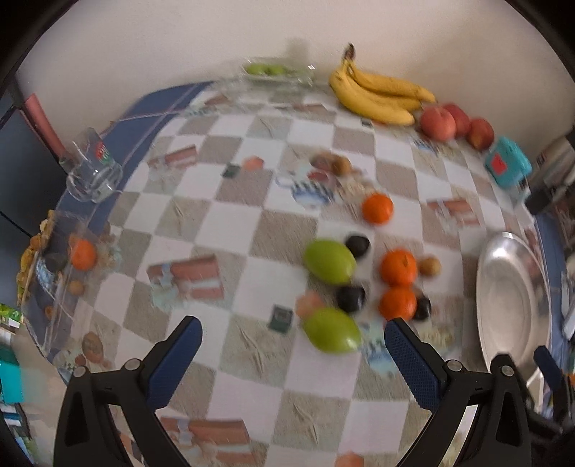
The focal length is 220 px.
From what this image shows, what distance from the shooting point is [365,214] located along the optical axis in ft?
0.763

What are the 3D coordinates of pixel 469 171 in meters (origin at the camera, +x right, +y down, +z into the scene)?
(0.327, -0.149, 0.287)

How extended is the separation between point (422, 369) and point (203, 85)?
0.641 metres

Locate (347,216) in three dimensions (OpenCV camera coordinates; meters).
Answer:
(0.065, -0.042, 0.249)

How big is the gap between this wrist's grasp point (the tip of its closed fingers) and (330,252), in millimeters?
81

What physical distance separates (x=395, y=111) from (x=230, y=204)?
0.322m

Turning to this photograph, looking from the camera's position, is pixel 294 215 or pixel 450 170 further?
pixel 450 170

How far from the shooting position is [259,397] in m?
0.174

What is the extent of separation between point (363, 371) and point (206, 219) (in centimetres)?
23.9

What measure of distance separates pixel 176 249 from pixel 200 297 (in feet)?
0.222

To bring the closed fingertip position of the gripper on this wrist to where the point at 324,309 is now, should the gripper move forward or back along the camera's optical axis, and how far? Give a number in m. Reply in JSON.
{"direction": "forward", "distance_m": 0.051}

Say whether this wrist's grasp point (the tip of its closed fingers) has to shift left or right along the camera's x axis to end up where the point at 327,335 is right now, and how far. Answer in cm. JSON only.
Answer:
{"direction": "right", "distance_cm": 3.0}

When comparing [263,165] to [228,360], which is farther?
[263,165]

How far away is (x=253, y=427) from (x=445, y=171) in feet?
1.434

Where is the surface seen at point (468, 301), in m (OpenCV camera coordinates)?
(0.220, 0.061, 0.204)

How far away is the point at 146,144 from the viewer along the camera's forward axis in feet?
1.043

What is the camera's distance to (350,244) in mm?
219

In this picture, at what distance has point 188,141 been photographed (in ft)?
0.997

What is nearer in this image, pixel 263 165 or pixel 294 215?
pixel 294 215

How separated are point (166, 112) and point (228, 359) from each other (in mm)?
502

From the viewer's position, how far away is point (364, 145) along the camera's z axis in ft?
0.967

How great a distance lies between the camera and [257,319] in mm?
204

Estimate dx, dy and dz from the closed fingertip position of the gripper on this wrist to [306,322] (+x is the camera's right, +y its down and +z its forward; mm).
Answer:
(13, 24, 50)

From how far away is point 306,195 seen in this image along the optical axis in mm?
260

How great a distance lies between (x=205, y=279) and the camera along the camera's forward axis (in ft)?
0.720

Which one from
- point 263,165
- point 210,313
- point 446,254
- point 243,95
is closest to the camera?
point 210,313

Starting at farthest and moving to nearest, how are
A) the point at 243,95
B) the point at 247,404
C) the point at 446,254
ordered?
the point at 243,95 > the point at 446,254 > the point at 247,404
